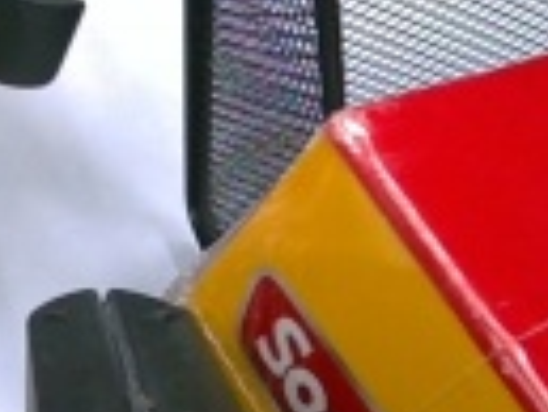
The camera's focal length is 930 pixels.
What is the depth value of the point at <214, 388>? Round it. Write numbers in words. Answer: nine centimetres
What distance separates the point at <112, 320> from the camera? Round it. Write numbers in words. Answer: ten centimetres
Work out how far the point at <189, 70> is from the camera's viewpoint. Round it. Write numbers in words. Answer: twenty-three centimetres
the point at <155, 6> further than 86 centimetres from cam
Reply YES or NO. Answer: NO
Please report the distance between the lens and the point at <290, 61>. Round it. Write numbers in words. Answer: seventeen centimetres
